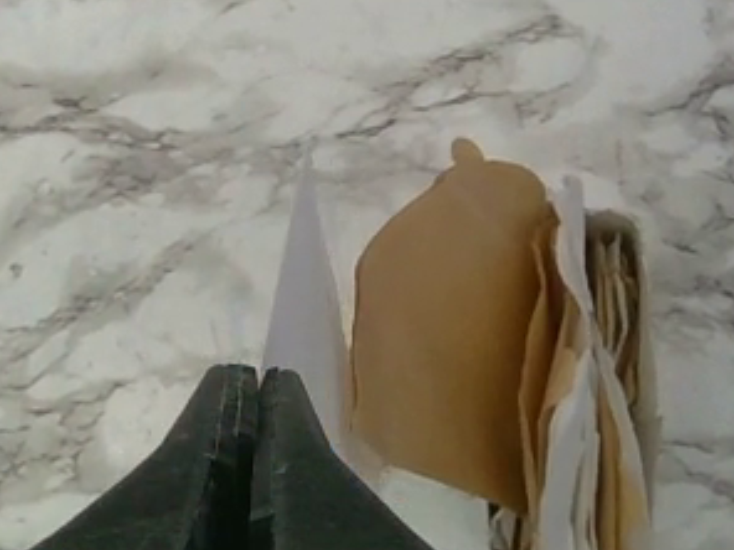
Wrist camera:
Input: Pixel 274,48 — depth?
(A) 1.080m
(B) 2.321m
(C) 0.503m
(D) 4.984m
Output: C
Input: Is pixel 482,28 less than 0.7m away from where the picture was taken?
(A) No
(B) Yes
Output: B
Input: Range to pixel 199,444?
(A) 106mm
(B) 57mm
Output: A
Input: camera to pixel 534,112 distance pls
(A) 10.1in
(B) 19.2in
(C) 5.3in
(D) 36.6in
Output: B
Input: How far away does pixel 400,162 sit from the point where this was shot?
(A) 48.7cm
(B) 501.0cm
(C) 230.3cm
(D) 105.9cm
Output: A
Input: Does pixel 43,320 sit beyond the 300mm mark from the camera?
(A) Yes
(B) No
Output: A
